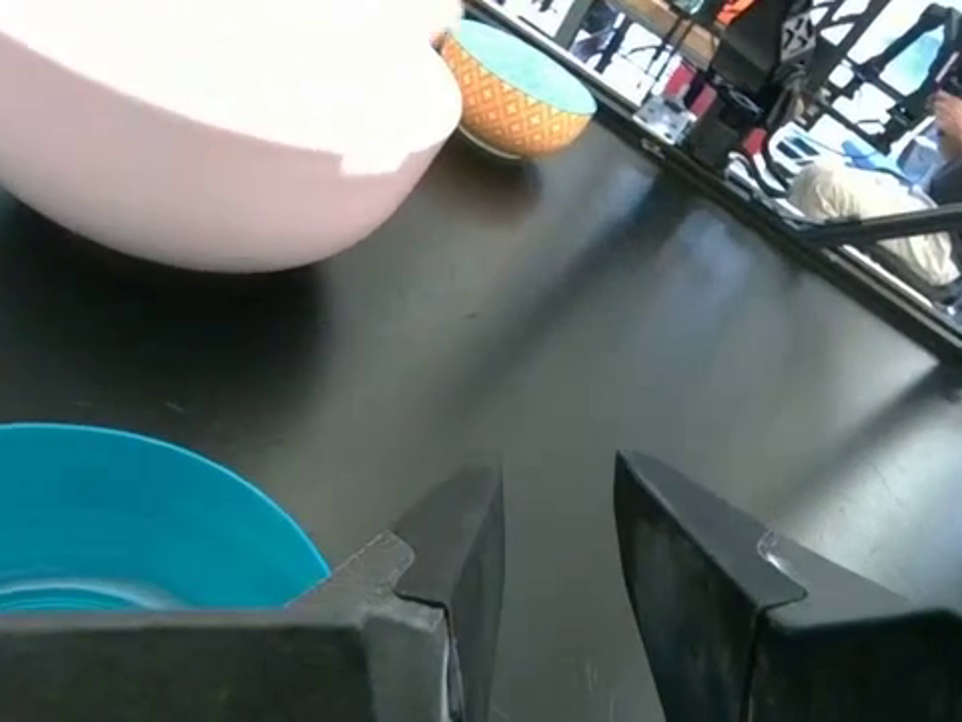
Which thirds line would the pale pink bowl @ [179, 121] have to cross the centre of the frame to reach: right or left?
right

Would the pale pink bowl @ [179, 121] be right of centre in a horizontally flipped copy of this image?
yes

